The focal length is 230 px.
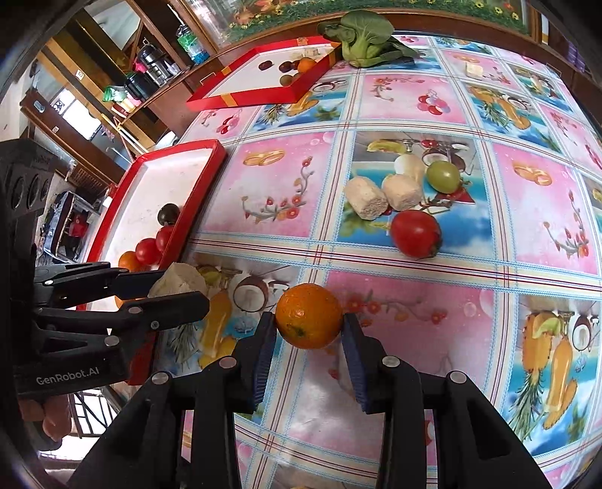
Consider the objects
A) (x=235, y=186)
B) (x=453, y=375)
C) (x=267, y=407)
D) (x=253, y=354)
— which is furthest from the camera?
(x=235, y=186)

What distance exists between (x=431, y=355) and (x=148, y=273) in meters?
0.195

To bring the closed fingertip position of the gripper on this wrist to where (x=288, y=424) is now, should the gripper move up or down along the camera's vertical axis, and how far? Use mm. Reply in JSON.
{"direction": "down", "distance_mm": 78}

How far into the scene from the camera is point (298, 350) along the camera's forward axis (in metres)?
0.151

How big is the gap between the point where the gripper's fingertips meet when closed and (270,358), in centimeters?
3.7

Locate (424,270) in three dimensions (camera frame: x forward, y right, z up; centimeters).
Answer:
(14.3, 8.0, -0.8)

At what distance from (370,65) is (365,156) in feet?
0.724

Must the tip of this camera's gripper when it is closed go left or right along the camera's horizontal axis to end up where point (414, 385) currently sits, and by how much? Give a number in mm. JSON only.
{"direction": "right", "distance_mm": 35}

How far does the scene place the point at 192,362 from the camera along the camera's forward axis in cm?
17.3

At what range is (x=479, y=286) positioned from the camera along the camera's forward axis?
0.411 ft

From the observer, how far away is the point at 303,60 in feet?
0.857

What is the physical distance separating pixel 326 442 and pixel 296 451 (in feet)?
0.076

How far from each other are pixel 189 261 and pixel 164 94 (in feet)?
4.801

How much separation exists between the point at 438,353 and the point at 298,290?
0.098m

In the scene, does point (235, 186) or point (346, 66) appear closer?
point (235, 186)

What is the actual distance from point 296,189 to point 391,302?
0.129 metres

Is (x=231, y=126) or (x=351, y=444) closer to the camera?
(x=351, y=444)

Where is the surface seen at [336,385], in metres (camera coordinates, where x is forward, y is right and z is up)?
(0.134, 0.019, -0.082)

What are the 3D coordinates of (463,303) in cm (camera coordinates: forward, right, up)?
(12.6, 10.4, -2.9)

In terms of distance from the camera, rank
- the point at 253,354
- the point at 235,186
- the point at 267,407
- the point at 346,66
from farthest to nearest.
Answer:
the point at 346,66 → the point at 235,186 → the point at 267,407 → the point at 253,354

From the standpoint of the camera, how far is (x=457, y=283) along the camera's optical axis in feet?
0.432

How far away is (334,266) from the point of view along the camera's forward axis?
0.544ft

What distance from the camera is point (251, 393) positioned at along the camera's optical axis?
0.220ft

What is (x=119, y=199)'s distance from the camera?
0.280 meters

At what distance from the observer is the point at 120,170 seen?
246.4 cm

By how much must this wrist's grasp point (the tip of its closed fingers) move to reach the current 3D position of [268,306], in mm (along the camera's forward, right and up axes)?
(41, -30, 1)

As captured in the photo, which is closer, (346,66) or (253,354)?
(253,354)
